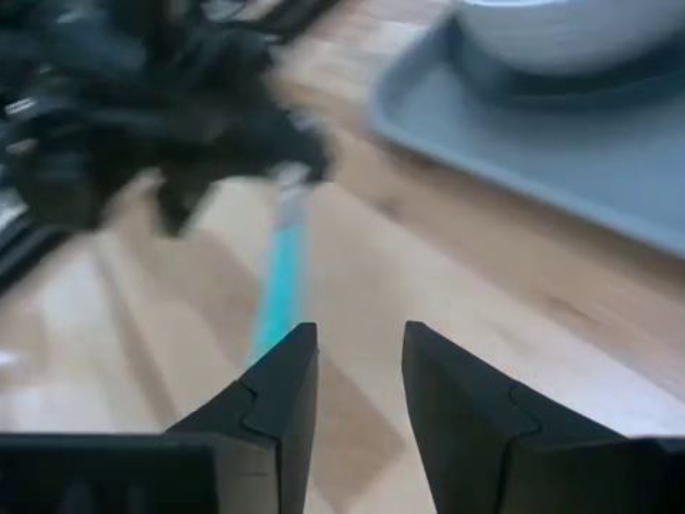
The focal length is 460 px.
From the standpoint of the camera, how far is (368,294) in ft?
0.891

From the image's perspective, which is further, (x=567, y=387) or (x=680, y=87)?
(x=680, y=87)

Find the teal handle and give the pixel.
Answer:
[283, 279]

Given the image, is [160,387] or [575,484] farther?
[160,387]

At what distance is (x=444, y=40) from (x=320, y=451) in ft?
0.936

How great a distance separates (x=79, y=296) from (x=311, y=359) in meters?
0.381

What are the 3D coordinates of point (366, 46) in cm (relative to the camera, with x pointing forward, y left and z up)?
(44.0, -2.2, 19.8)

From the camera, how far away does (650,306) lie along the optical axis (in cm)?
20.9

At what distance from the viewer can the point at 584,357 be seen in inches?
8.13

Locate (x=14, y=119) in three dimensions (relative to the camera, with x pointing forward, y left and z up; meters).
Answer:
(0.172, 0.127, 0.053)

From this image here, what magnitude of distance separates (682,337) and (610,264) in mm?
44

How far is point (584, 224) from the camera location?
9.60 inches

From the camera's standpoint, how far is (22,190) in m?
0.187

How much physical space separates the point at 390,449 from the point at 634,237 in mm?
143

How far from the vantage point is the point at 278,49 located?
50.6cm

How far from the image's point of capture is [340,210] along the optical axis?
32.2 cm

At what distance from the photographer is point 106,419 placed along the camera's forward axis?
0.296 metres

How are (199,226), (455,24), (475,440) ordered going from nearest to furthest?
(475,440) < (455,24) < (199,226)
